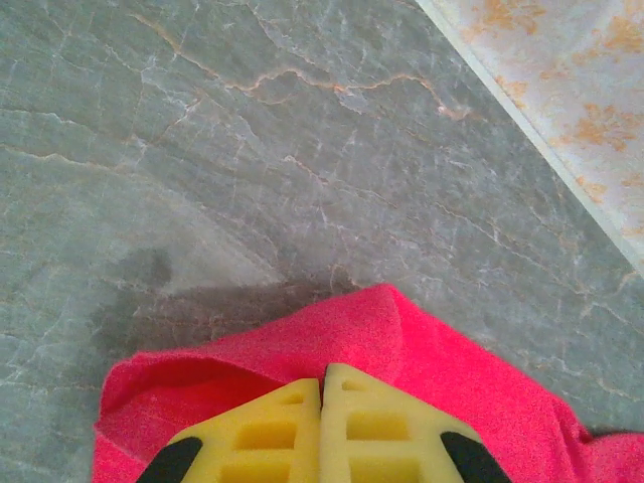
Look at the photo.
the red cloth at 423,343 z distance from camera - 273 mm
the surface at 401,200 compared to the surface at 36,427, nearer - the surface at 36,427
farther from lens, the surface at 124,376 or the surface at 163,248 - the surface at 163,248
